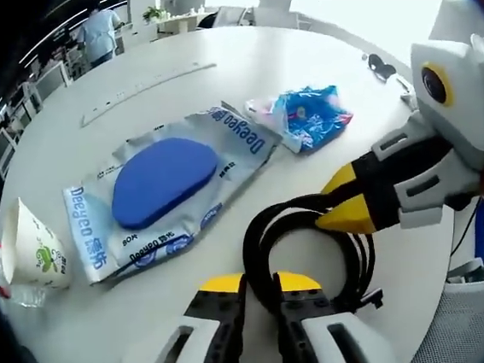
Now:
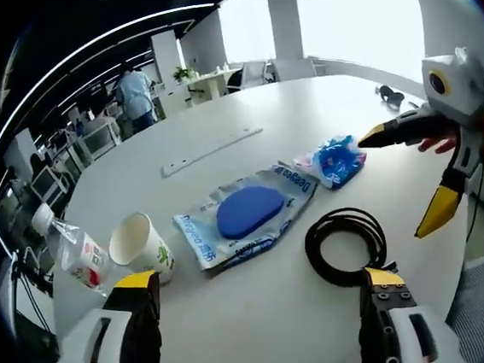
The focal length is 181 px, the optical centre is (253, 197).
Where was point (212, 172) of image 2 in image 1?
[132, 117]
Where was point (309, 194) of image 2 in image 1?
[261, 158]
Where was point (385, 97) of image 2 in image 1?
[372, 66]
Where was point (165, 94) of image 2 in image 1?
[129, 34]
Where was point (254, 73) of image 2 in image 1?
[230, 18]
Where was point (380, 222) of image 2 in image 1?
hidden
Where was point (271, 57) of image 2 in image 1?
[254, 5]
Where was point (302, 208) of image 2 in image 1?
[246, 182]
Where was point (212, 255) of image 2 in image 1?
[102, 259]
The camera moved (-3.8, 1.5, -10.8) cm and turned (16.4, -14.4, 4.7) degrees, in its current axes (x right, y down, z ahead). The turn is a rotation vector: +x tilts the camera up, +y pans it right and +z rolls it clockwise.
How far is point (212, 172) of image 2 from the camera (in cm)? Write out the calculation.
Match in image 1: (132, 117)
Lens distortion: too large to triangulate
Depth by eye ≈ 36.9 cm
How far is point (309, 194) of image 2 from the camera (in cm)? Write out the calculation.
Match in image 1: (261, 158)
Lens distortion: small
Without the rotation = (261, 158) rotated by (-16.4, 14.4, -4.7) degrees = (306, 208)
Disparity in y = 208 - 194 = 14 px
Pixels from centre = 208 - 197 = 11 px
Depth = (focal length · move down - pixels from centre · move ahead) / disparity = (181 · 1.5 - 11 · (-10.8)) / 14 = (271.5 - (-118.8)) / 14 = 390.3 / 14 = 27.9 cm
